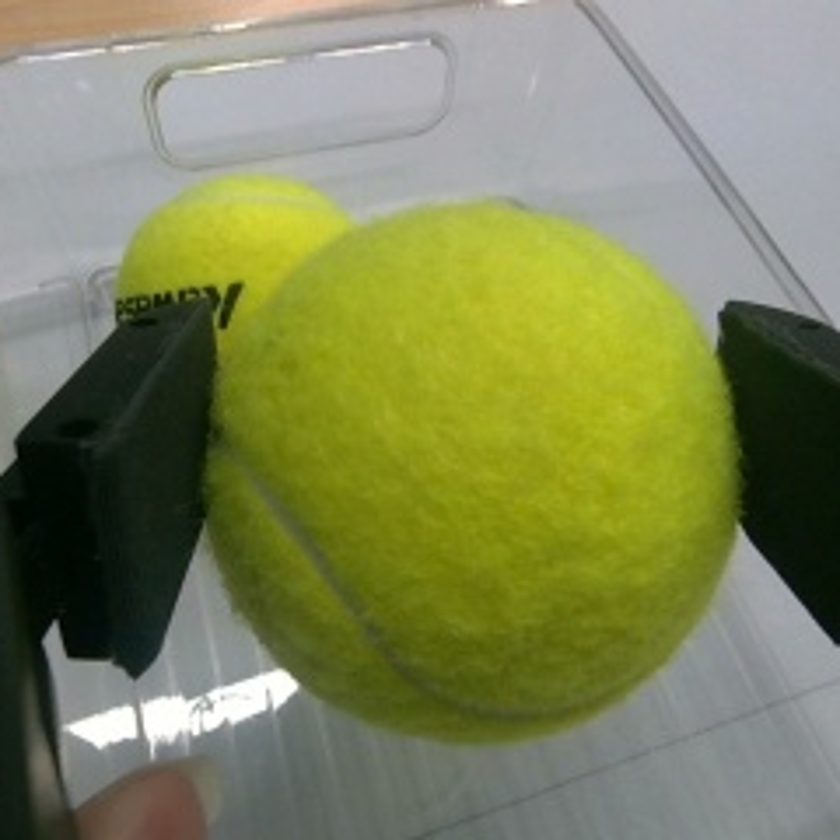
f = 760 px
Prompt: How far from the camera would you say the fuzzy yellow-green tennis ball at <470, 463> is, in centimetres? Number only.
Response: 8.2

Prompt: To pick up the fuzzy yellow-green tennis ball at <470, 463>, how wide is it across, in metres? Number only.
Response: 0.055

